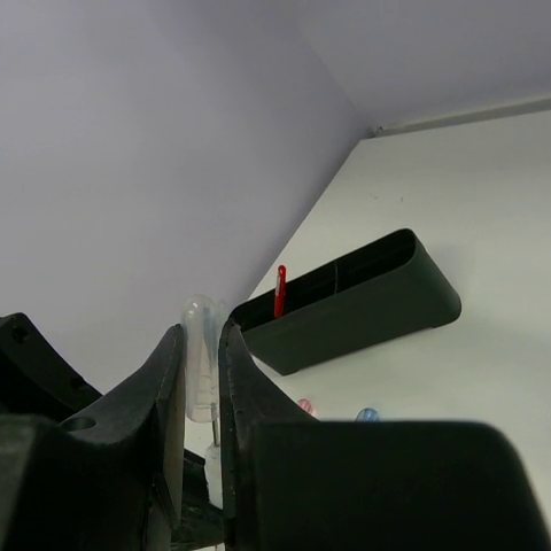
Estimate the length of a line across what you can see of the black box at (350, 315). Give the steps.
True size ≈ 10.1 cm
Opposite edges: (326, 264), (365, 348)
Apparent size = √((365 - 326)² + (348 - 264)²) = 93 px
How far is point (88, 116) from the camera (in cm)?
61.8
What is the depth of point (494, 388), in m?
0.375
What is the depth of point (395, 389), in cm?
44.2
